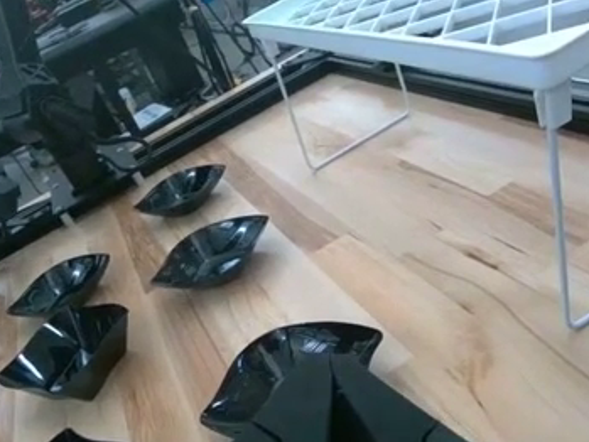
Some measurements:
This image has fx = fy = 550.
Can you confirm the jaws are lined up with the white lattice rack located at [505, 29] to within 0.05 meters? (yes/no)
No.
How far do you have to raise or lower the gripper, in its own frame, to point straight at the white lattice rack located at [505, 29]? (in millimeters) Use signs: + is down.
-77
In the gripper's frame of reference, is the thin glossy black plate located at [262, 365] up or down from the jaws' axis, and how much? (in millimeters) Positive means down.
105
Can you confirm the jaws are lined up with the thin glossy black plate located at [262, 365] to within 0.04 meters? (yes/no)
No.
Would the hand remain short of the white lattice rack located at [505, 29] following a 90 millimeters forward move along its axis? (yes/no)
Yes.
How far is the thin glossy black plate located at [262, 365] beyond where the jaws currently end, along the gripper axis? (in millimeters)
192
